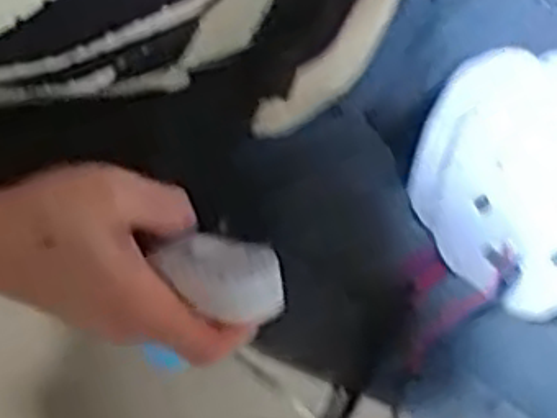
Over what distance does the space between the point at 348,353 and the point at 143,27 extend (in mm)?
284

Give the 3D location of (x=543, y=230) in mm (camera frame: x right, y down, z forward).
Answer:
(154, 13, 562)

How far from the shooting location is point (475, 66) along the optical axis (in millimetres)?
564

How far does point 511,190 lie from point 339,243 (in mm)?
105

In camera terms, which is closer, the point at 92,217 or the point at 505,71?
the point at 92,217

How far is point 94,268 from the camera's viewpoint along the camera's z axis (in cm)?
36.0

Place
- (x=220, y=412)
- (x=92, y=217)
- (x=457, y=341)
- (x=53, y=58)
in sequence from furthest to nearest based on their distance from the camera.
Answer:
(x=220, y=412), (x=457, y=341), (x=92, y=217), (x=53, y=58)

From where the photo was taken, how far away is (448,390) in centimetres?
54.5

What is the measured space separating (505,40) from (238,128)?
0.18m

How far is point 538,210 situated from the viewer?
0.56m

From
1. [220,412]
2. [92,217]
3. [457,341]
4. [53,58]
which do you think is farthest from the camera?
[220,412]

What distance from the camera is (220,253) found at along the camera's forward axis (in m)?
0.38

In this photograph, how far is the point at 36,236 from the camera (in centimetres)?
36.4

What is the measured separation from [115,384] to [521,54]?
0.54 meters

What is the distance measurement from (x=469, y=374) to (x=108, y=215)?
0.26 m

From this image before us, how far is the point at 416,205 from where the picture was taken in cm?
56.3

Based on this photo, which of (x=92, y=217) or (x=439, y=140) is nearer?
(x=92, y=217)

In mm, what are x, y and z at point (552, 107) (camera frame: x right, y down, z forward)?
(161, -60, 564)

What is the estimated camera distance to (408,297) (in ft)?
1.83

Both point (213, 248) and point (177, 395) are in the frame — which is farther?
point (177, 395)

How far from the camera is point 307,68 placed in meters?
0.50

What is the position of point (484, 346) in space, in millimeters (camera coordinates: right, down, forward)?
(116, 77, 546)

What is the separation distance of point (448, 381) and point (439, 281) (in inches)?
2.21
